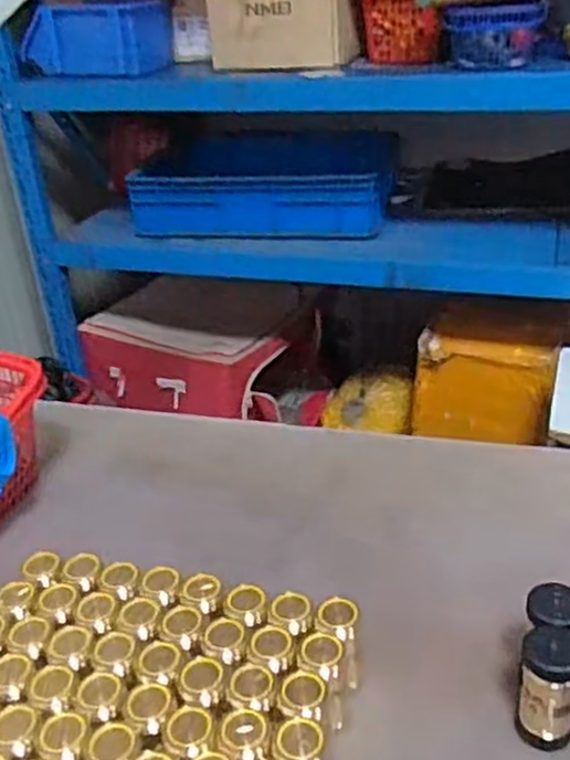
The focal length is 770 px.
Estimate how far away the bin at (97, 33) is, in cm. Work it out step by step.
Edge pixels: (21, 43), (173, 37)
True span: about 27.2 cm
Apparent span = sqrt((173 - 21)^2 + (43 - 37)^2) = 152 px
Distance from the camera = focal length * true span / apparent span = 770 * 27.2 / 152 = 137.8 cm
